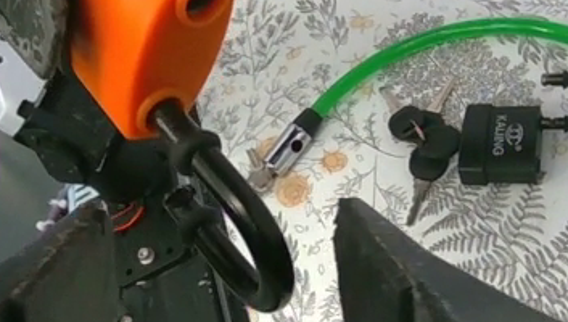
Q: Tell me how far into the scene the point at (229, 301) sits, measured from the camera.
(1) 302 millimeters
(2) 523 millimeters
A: 2
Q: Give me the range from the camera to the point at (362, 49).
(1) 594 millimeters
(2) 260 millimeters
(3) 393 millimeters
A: 1
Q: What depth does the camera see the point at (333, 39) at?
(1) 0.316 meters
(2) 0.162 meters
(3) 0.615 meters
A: 3
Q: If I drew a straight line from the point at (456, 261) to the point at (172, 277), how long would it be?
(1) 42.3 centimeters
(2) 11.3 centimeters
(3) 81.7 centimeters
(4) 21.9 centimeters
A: 4
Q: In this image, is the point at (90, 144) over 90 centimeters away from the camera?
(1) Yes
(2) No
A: 2
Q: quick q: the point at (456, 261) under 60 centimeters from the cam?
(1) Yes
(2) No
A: 1
